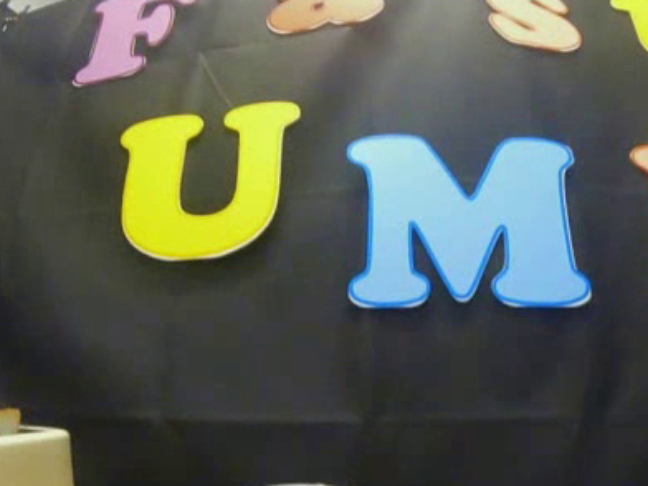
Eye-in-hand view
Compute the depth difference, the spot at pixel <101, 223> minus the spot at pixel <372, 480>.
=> The front-to-back separation from the spot at pixel <372, 480> back to the spot at pixel <101, 223> is 23.3 cm.
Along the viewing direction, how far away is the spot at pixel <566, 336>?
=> The photo places the spot at pixel <566, 336> at a depth of 64.8 cm.
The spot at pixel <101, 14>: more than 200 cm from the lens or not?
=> no
